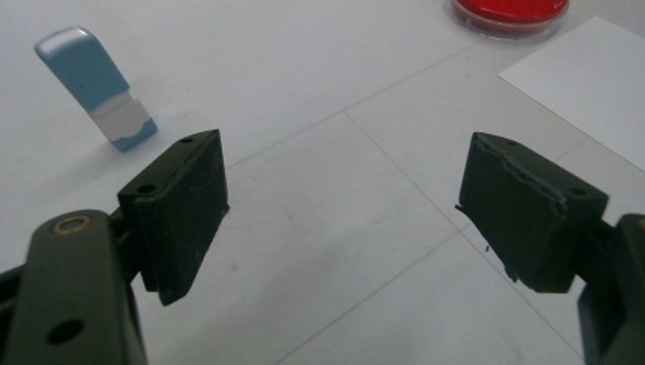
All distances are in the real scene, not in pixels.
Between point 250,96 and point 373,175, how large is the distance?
91 millimetres

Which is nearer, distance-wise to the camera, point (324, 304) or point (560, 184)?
point (560, 184)

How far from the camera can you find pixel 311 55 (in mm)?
219

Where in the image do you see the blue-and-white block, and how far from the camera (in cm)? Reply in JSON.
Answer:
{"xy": [95, 85], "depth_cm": 14.9}

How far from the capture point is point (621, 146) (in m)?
0.173

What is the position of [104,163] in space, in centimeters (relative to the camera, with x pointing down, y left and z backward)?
(-1.0, 11.7, -17.5)

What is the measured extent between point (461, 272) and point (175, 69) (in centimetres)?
20.6

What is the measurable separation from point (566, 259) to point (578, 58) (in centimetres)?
20.3

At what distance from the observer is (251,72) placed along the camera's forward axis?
21.1 centimetres

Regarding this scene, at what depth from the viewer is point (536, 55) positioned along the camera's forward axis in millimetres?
214

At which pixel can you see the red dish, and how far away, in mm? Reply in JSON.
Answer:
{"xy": [508, 14], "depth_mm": 214}

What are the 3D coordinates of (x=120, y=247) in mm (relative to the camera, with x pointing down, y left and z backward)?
(13, 42, -68)

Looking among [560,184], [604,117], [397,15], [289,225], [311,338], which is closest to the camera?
[560,184]

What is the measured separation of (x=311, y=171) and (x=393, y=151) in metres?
0.045

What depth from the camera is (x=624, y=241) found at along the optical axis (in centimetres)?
6.2

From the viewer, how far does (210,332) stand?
0.423 ft

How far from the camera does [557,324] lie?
0.421 ft

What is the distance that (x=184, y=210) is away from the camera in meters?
0.080

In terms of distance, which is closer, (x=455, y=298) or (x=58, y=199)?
(x=455, y=298)
